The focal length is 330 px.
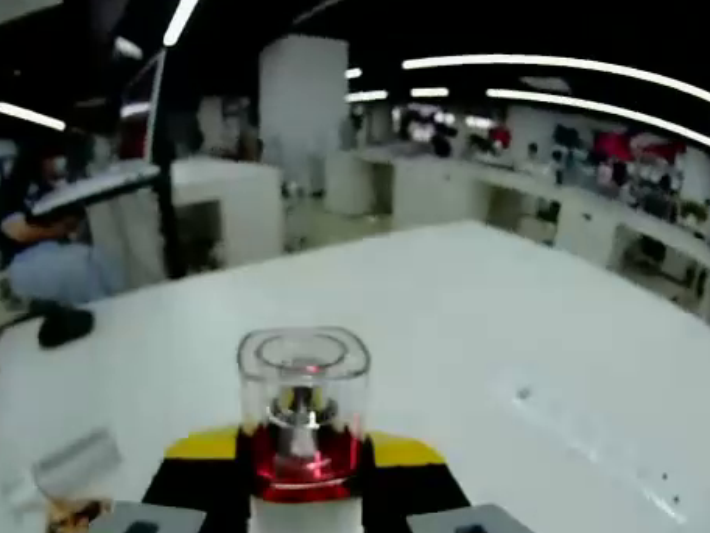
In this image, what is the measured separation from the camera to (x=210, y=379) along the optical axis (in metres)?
0.301

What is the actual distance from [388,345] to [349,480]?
294 millimetres

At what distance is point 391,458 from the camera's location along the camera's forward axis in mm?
87

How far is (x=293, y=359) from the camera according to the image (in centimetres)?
9.2

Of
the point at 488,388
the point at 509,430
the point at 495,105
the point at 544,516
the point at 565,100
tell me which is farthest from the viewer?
the point at 495,105

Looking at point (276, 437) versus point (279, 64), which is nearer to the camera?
point (276, 437)

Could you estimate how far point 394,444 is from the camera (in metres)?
0.095

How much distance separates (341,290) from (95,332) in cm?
37.1

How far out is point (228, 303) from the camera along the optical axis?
449mm

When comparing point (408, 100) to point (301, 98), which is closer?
point (301, 98)

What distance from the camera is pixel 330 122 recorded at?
385.1cm

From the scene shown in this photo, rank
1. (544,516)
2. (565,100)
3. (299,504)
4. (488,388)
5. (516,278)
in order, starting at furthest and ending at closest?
(565,100) > (516,278) > (488,388) > (544,516) > (299,504)

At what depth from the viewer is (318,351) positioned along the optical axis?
9.6 centimetres

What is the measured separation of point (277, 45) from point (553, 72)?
3551mm

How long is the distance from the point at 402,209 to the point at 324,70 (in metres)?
2.205

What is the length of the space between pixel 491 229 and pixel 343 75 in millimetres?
3652

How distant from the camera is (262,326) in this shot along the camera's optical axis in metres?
0.402

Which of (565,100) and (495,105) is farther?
(495,105)

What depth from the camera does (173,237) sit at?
0.774m

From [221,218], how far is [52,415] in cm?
172.6

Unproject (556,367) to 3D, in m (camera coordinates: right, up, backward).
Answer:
(0.252, -0.116, -0.339)

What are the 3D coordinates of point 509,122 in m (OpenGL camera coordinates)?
(2.142, 1.946, -3.841)

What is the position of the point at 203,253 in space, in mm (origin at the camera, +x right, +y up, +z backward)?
(-883, 87, -1797)
